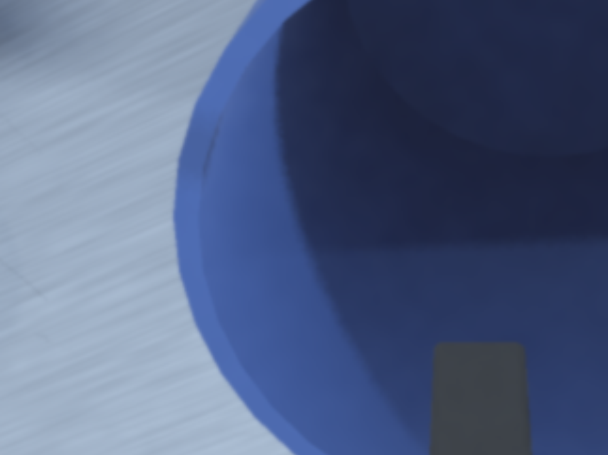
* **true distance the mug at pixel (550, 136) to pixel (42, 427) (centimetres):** 15.1
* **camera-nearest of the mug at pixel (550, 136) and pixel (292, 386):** pixel (292, 386)
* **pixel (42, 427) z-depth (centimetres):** 32.4
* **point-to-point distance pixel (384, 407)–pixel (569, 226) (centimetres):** 7.0
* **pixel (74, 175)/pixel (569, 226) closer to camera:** pixel (569, 226)
